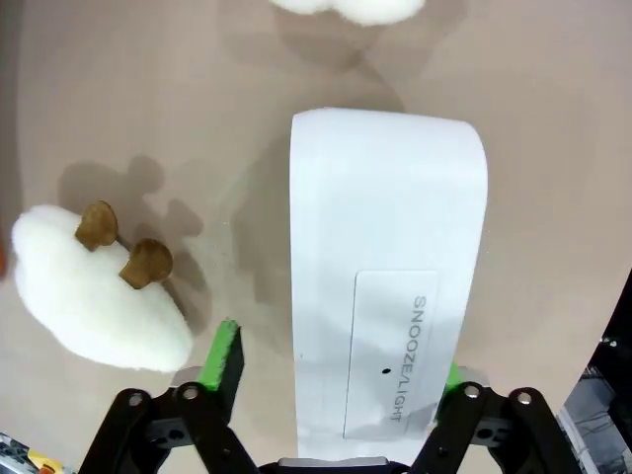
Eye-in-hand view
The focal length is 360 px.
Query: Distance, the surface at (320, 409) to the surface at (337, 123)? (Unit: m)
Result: 0.081 metres
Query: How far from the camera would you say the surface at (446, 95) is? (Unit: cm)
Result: 13.4 centimetres
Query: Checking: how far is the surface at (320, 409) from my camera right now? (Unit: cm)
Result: 10.0 centimetres
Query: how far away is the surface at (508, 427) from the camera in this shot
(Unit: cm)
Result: 8.5 centimetres
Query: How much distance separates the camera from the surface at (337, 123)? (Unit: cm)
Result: 8.0 centimetres
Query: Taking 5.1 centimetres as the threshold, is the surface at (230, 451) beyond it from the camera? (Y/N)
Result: Y
